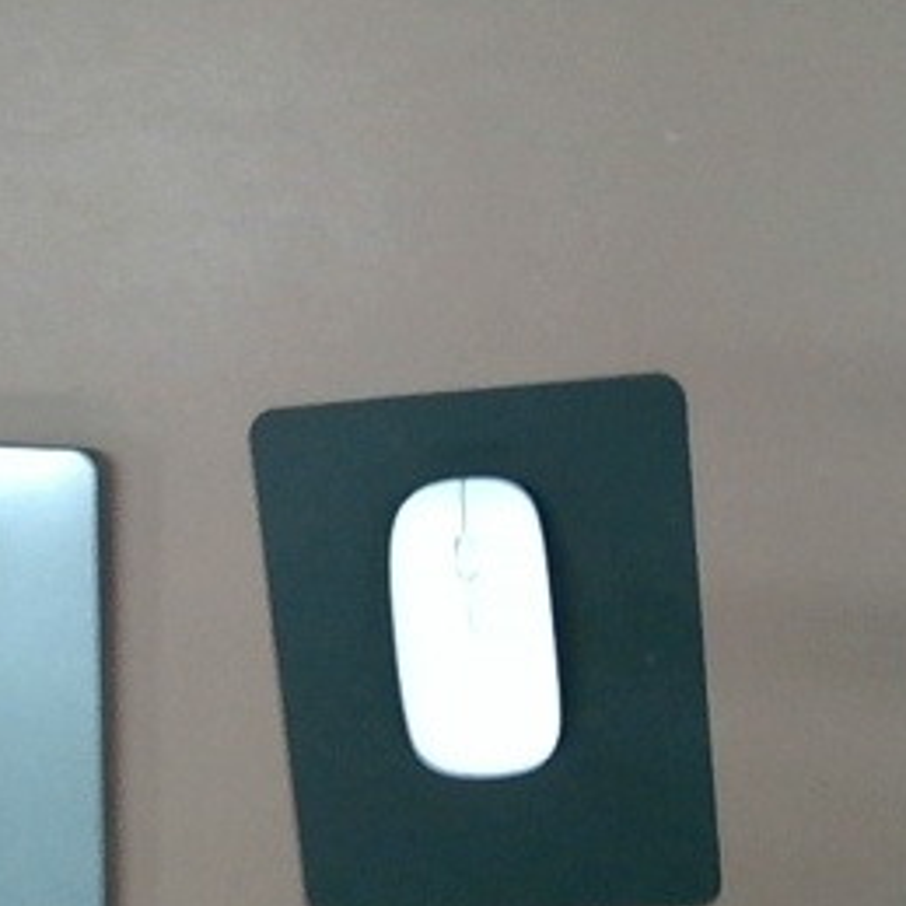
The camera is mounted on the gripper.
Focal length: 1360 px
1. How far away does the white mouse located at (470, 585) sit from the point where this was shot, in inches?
approx. 19.3 in
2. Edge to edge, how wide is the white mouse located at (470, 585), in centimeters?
approx. 5.7 cm
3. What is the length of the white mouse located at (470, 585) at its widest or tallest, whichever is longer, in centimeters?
approx. 11.1 cm
